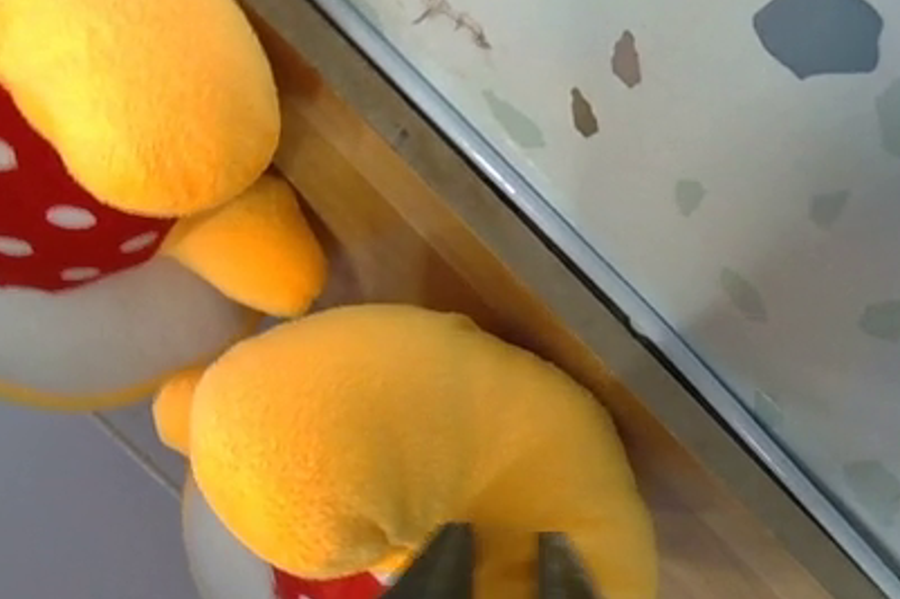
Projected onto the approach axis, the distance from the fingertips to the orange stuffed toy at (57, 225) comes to 55 mm.
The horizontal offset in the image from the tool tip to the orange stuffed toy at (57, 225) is 86 mm left.
